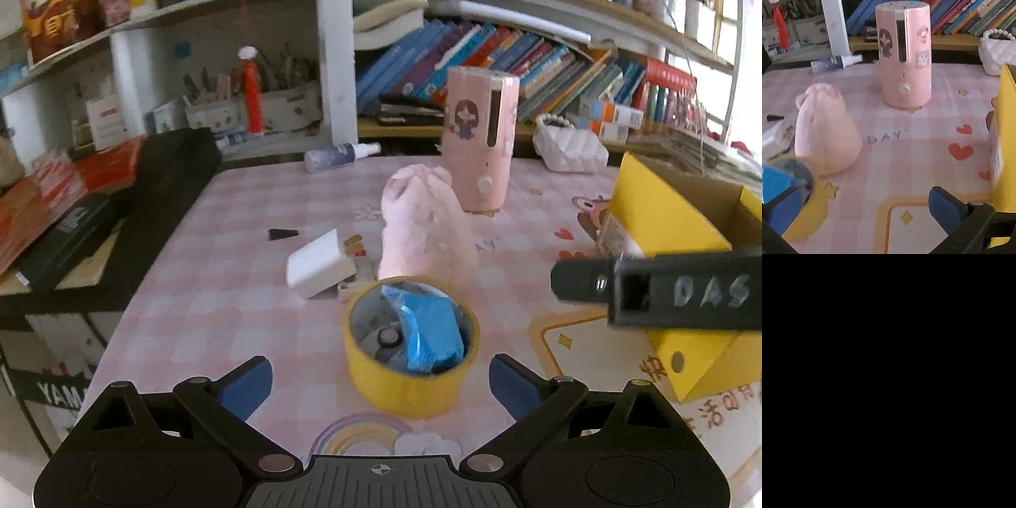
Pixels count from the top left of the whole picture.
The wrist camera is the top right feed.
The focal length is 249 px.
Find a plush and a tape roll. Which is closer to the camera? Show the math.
Plush: at (827, 130), depth ≈ 27.4 cm
Tape roll: at (786, 180), depth ≈ 22.5 cm
Compare the depths: 22.5 < 27.4
Answer: tape roll
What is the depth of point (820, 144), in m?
0.27
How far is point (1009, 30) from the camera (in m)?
0.52
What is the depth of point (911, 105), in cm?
39.7
